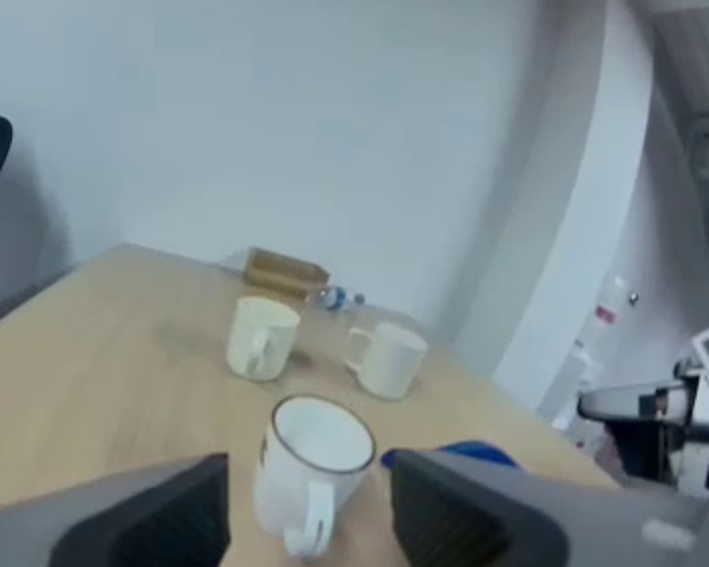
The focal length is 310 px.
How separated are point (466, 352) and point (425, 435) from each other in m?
0.82

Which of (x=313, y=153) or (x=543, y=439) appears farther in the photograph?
(x=313, y=153)

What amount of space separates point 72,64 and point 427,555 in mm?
1039

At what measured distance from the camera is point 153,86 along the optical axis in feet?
1.93

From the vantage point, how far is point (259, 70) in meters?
0.69

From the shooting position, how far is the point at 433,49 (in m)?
0.84

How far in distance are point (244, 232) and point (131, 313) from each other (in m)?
0.47

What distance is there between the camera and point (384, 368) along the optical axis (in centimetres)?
45.3

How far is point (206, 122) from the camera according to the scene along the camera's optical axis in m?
0.68

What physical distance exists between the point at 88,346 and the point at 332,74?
2.807 ft

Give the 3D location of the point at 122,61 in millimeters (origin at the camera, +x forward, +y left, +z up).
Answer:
(534, 539, 573)

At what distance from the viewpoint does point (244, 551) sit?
0.16 meters

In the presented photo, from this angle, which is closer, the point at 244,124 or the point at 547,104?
the point at 244,124

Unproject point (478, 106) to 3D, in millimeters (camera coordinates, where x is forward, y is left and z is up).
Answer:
(960, -431, 591)

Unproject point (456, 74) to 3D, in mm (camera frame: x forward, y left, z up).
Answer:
(896, -347, 669)

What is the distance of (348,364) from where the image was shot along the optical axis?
48.9 cm

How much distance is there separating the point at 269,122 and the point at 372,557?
87.8cm

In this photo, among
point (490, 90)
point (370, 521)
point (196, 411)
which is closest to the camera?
point (370, 521)

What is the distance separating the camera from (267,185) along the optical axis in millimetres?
789

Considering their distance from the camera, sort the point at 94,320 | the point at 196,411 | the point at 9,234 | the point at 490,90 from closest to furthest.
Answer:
the point at 196,411 → the point at 94,320 → the point at 9,234 → the point at 490,90

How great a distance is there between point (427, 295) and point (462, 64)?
78.7 centimetres

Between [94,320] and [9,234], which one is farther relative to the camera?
[9,234]

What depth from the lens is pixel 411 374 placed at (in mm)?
467
